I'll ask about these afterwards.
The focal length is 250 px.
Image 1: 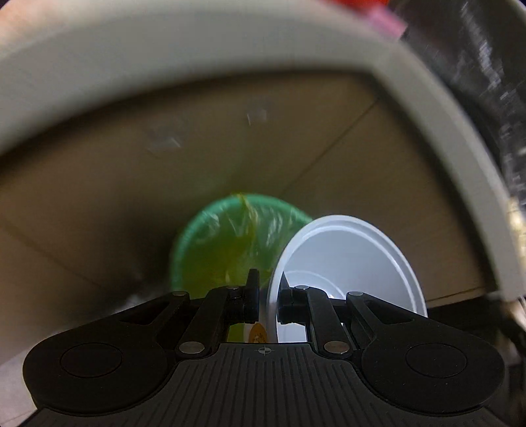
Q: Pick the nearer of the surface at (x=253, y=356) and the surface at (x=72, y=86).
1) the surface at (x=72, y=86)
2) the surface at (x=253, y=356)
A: 2)
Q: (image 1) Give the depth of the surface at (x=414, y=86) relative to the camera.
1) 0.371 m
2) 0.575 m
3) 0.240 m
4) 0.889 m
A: 3)
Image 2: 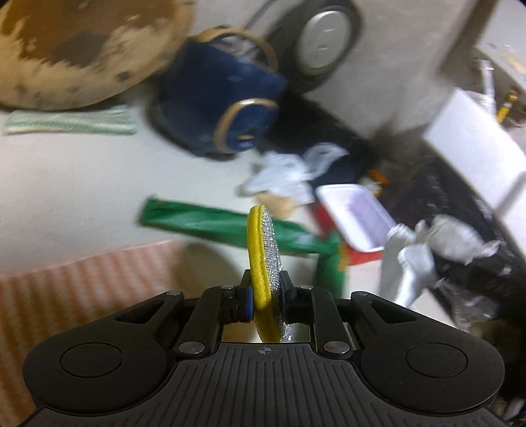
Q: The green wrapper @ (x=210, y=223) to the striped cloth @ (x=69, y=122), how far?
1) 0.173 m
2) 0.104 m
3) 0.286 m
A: 3)
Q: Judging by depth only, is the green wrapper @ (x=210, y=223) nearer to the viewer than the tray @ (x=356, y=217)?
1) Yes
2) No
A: 1)
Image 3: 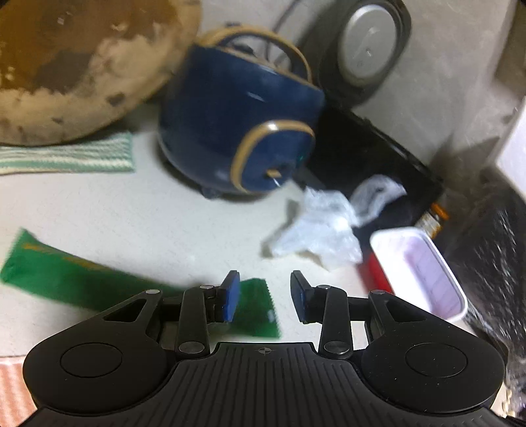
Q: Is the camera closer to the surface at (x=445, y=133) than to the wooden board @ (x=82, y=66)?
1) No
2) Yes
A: 1)
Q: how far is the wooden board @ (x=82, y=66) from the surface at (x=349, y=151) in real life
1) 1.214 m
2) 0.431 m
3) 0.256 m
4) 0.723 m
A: 2)
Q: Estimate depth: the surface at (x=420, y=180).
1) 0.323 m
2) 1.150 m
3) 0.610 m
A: 1)
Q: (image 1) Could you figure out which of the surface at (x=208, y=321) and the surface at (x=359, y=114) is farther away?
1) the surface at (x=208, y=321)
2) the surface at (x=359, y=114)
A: 2)
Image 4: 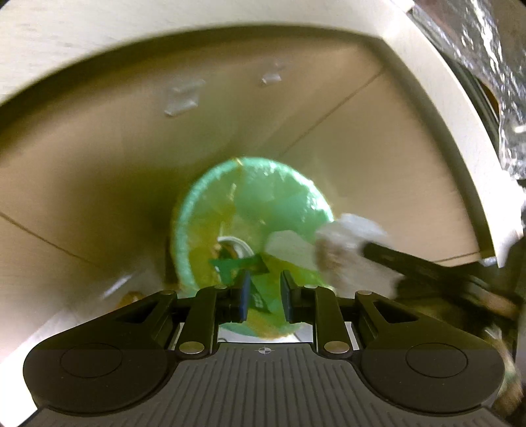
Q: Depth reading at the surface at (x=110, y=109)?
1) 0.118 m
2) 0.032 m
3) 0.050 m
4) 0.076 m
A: 1)
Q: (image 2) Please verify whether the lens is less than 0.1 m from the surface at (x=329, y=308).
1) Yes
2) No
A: 1)
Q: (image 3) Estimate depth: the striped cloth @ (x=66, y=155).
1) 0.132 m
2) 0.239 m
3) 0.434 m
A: 2)
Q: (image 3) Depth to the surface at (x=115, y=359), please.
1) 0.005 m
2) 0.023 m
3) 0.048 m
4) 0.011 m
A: 3)
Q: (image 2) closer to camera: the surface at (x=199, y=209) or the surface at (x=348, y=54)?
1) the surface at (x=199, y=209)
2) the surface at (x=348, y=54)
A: 1)
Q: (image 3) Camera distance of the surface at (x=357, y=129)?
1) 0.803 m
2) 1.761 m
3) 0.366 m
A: 3)
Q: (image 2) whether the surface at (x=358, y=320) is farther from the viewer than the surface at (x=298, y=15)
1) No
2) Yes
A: 1)
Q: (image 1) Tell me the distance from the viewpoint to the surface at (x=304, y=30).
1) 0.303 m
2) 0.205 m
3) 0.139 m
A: 3)
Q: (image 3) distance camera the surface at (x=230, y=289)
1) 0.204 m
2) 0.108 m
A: 2)
